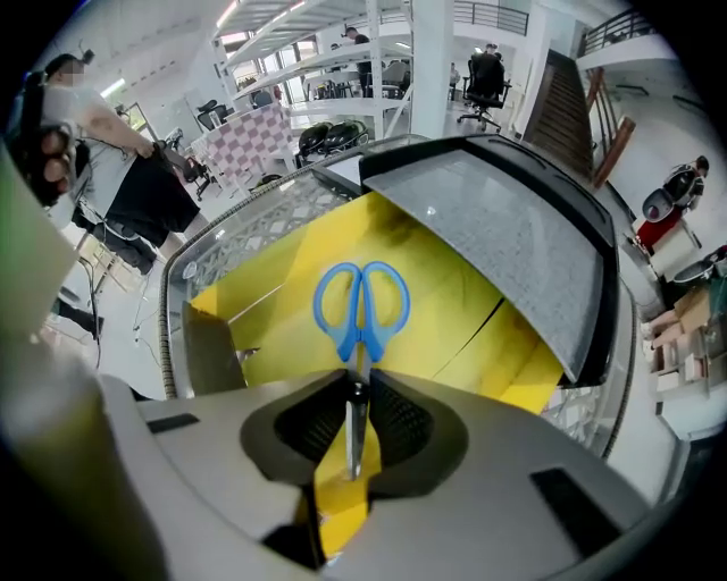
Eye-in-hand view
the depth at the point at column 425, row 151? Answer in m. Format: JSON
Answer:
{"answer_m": 0.133}
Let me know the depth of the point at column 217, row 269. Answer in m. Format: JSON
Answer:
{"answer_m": 0.202}
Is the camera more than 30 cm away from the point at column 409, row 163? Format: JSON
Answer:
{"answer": false}
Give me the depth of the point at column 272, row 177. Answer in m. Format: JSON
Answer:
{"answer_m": 1.392}
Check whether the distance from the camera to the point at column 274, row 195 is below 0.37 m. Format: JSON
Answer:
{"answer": true}
